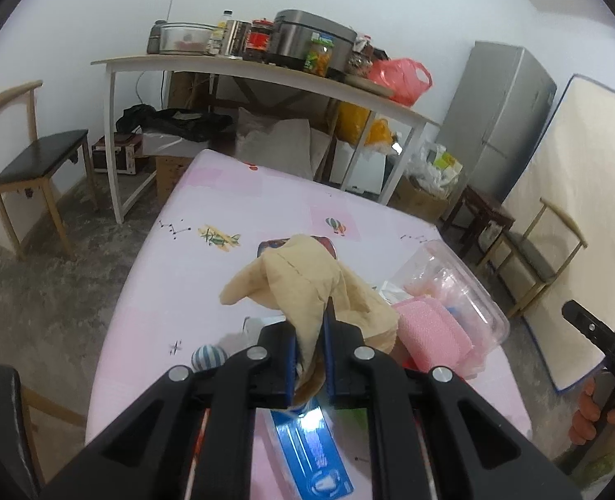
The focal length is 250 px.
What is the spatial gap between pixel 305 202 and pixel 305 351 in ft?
1.505

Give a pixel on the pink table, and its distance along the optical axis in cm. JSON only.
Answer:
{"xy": [211, 278], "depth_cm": 31.5}

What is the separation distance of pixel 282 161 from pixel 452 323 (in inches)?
45.56

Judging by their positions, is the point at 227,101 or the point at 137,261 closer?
the point at 137,261

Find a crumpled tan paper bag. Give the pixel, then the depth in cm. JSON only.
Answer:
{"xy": [310, 288], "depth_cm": 10.3}

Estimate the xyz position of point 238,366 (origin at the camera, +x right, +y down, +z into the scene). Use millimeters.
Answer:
(-21, 35, 69)

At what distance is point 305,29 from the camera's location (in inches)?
20.67

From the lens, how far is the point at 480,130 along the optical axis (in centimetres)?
139.5

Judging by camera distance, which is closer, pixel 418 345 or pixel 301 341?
pixel 301 341

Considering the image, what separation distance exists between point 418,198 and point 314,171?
0.664 metres

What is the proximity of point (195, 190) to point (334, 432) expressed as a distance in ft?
1.519

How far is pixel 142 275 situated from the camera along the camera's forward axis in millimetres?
279

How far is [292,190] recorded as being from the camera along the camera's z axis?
1.819 feet

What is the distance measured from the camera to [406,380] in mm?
61

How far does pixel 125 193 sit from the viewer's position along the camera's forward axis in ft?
3.532

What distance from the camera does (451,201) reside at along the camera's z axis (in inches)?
62.18

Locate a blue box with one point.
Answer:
(310, 464)

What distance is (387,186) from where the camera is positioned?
87.9cm

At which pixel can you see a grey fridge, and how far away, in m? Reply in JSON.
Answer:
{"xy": [499, 117], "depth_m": 1.208}

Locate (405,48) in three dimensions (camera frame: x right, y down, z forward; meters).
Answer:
(0.776, -1.599, 1.434)
